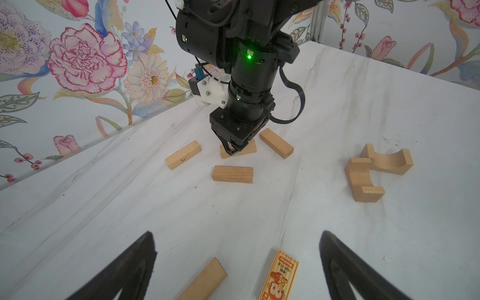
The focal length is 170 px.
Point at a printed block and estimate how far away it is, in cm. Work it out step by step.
Position in the image: (279, 275)
Edge pixels: (268, 274), (291, 283)
Size in the image = √((291 - 268)² + (283 - 274)²) = 25 px
Actual size ≈ 2.9 cm
Distance = focal length × actual size / size in the image = 170 × 2.9 / 25 = 19.7 cm
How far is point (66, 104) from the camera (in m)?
0.414
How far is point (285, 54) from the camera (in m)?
0.181
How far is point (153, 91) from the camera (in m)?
0.506
